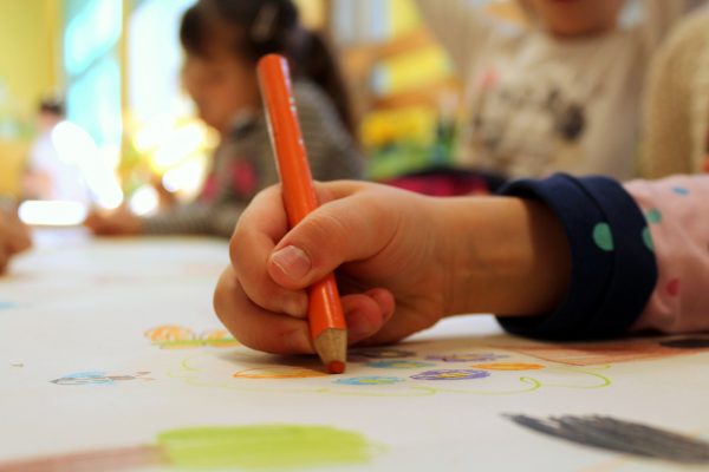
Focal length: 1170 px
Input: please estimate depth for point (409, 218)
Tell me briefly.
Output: Around 39.4 cm.
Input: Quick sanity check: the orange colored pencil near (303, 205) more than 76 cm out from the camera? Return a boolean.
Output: False
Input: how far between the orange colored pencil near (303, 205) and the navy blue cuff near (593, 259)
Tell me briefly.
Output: Looks like 10.4 cm.
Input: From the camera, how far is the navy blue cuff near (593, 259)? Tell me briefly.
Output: Estimated at 40.6 cm.
